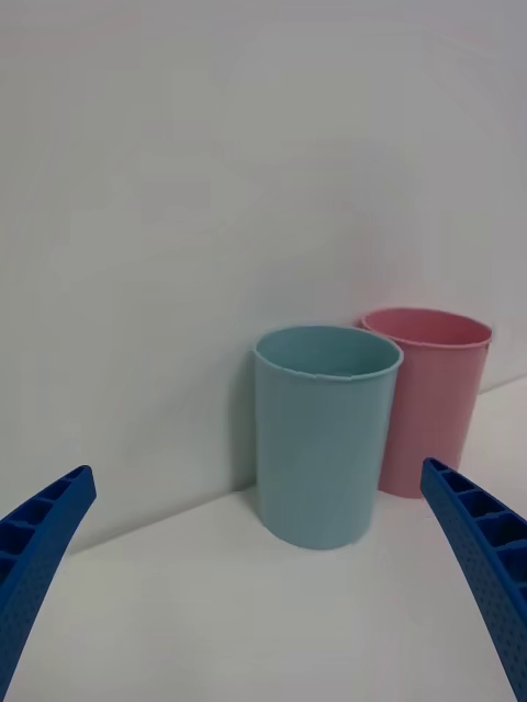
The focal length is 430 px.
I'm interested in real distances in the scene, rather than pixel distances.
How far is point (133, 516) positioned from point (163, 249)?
12.67 inches

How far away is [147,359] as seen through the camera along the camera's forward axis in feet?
1.55

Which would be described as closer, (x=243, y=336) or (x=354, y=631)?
(x=354, y=631)

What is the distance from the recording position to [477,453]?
0.66m

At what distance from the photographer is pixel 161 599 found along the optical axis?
43.2cm

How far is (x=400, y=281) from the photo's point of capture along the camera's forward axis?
62.9cm

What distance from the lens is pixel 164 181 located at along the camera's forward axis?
0.42 m

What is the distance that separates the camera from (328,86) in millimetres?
478

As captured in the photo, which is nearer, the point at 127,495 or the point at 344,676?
the point at 344,676

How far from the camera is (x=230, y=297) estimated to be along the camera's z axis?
49.8 cm

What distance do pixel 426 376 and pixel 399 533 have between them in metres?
0.19

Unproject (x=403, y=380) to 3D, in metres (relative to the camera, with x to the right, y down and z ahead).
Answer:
(0.172, 0.032, 0.523)

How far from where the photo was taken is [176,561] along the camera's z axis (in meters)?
0.47

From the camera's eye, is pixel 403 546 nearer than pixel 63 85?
No

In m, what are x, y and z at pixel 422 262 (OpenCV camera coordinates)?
(0.239, -0.135, 0.641)

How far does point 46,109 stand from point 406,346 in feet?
1.40

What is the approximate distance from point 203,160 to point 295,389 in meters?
0.25

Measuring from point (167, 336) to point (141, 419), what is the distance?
101 millimetres

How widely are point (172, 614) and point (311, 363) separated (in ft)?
1.05

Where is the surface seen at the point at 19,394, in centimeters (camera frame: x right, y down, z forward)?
(-23.5, 4.0, 41.5)

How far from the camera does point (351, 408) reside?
16.78 inches
